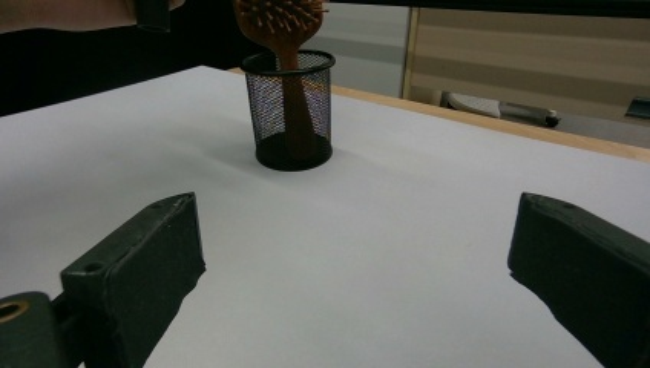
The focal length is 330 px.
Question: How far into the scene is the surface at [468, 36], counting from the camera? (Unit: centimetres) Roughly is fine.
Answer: 130

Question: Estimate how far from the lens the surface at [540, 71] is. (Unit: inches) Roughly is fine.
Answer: 48

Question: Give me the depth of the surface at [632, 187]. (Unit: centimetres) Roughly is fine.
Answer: 30

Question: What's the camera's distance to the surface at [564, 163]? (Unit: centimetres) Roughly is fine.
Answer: 34

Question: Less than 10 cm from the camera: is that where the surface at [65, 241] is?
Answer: No.

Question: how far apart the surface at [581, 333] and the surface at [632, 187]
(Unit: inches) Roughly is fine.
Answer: 13

